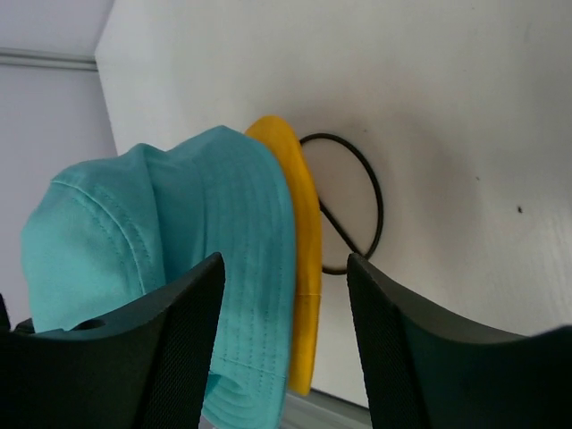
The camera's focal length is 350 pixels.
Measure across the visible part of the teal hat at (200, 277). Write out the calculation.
True size ≈ 15.1 cm
Edge pixels: (25, 277), (295, 277)
Size in pixels = 295 - 25 = 270 px
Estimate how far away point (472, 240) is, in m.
0.25
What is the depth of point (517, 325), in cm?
23.9
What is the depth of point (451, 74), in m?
0.24
